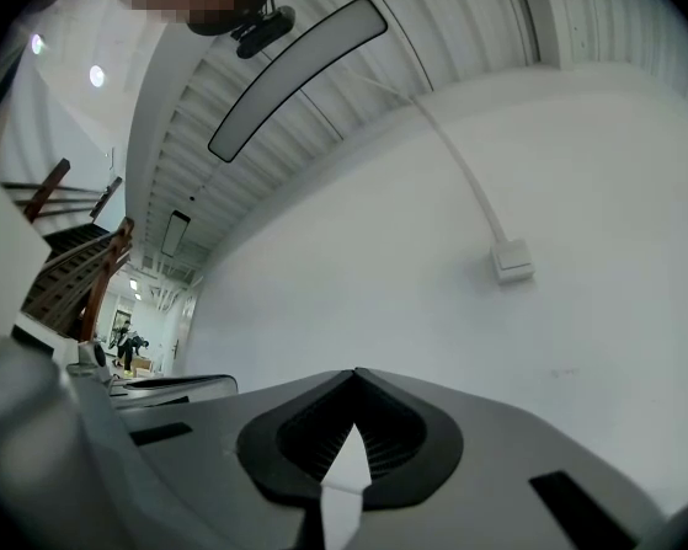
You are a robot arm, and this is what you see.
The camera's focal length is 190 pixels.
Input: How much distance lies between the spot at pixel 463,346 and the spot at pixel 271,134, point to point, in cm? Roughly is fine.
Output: 168
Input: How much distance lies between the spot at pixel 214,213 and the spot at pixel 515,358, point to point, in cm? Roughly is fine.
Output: 269
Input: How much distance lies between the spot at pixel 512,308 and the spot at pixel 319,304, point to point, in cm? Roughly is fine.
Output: 61
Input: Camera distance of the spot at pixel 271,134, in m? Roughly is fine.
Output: 1.17
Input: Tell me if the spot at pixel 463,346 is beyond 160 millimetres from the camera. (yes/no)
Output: Yes.
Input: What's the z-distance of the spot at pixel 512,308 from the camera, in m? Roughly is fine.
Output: 0.32
